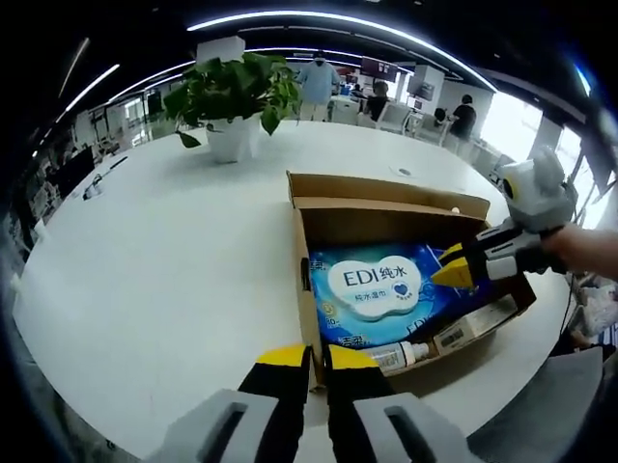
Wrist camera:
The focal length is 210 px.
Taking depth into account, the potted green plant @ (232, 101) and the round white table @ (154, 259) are 335 mm apart.
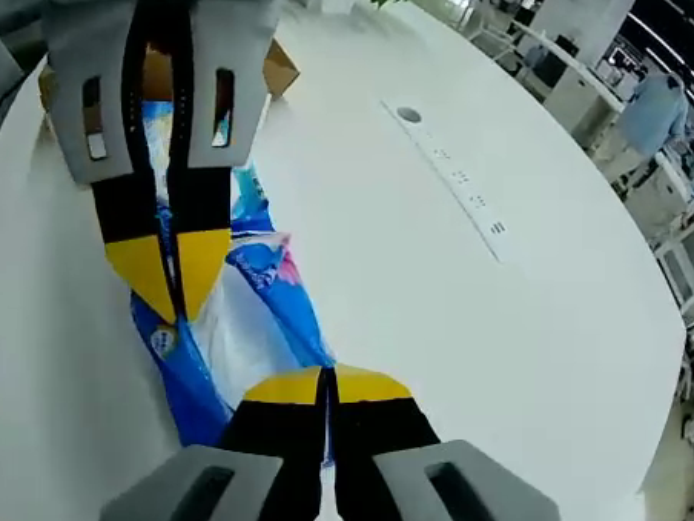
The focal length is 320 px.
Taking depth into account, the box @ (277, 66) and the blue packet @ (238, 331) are 308 mm apart.
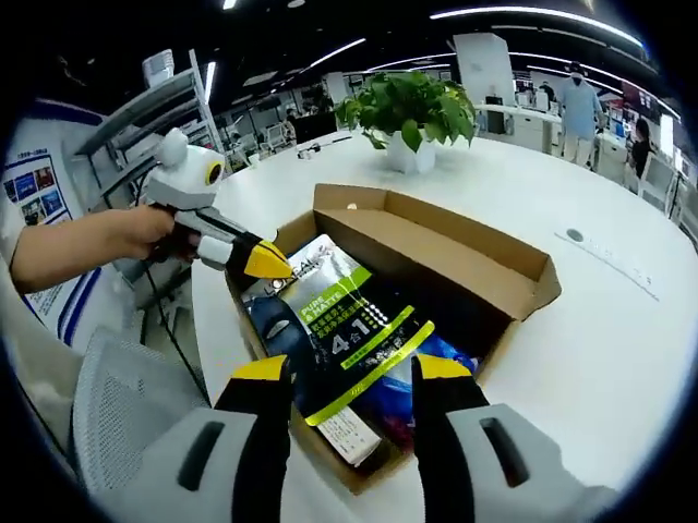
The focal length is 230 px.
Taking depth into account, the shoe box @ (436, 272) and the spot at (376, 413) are 121 mm apart.
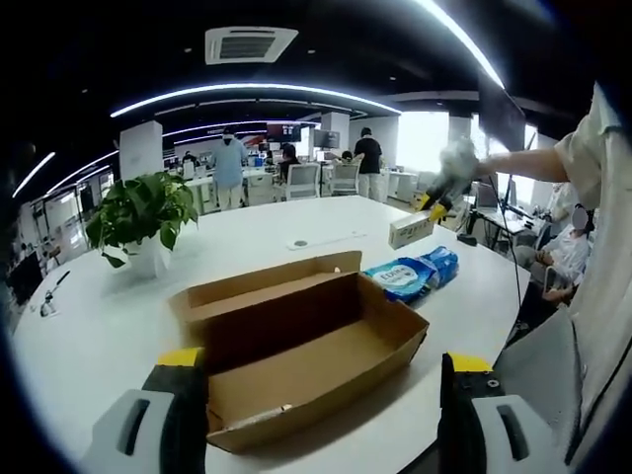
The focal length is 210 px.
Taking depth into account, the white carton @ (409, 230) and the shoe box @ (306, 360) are 323 mm apart.
